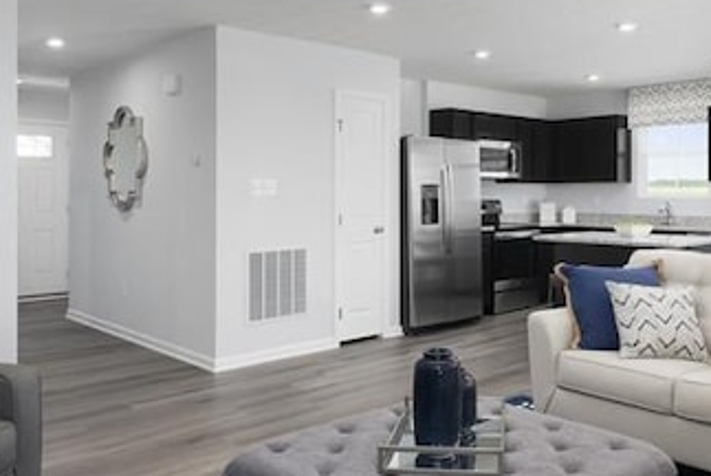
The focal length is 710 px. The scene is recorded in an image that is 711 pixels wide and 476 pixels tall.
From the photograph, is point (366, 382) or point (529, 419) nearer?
point (529, 419)

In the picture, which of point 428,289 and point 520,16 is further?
point 428,289

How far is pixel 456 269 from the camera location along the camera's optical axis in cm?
658

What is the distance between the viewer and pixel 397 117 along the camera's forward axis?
6.20m

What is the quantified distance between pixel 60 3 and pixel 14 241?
1.47 meters

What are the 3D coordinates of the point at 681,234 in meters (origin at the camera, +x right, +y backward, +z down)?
(3.23, -6.61, -0.03)

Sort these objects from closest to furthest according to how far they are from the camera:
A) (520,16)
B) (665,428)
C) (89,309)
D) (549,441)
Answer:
(549,441)
(665,428)
(520,16)
(89,309)

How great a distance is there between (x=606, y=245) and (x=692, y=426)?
316cm

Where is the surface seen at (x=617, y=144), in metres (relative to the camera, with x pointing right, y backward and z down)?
(2.93, -7.52, -1.04)

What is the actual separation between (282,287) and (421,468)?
138 inches

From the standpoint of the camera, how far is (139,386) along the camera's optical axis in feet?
15.9

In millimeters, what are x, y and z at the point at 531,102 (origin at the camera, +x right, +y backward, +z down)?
(2169, -8379, -1653)

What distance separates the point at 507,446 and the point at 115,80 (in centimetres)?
543

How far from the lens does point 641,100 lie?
292 inches

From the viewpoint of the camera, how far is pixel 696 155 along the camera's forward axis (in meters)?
7.07

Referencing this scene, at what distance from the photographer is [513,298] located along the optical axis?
7387 millimetres

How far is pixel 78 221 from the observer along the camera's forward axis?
730 centimetres

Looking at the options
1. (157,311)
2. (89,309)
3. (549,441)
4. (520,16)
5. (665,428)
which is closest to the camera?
(549,441)

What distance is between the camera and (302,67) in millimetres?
5509

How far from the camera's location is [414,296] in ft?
20.5

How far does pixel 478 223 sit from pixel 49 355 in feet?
12.4

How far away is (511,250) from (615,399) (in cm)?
439

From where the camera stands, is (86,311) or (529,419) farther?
(86,311)
